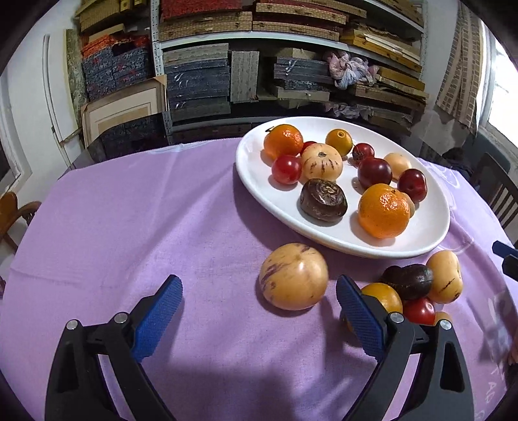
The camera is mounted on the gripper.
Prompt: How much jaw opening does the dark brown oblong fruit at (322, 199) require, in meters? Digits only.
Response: 0.042

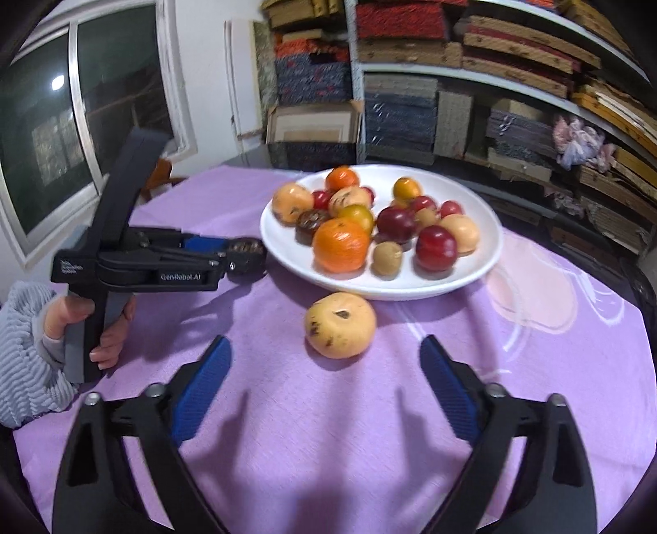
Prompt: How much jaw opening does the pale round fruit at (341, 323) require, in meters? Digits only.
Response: 0.045

